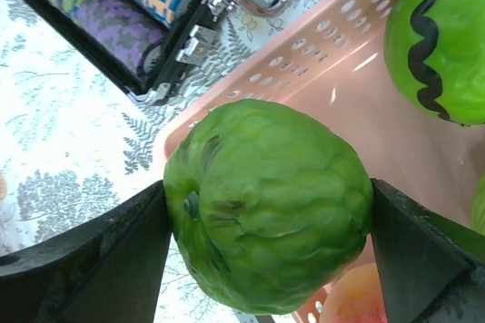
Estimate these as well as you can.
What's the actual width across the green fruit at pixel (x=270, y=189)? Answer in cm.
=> ~6.3 centimeters.
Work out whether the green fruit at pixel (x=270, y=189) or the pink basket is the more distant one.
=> The pink basket.
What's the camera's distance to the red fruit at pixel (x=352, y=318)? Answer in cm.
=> ~20.0 centimeters.
